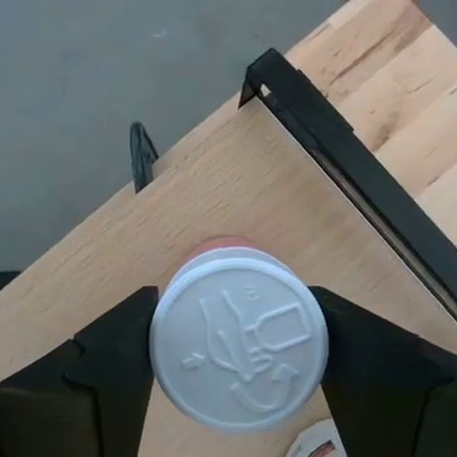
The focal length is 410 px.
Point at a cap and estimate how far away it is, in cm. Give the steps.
Location: (239, 330)
Opposite edges: (173, 278), (301, 406)
Apparent size = √((301 - 173)² + (406 - 278)²) = 181 px
True size ≈ 3.9 cm
Depth = focal length × true size / apparent size = 410 × 3.9 / 181 = 8.8 cm
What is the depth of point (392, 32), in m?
0.321
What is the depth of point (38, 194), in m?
1.188
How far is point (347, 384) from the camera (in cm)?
8.3
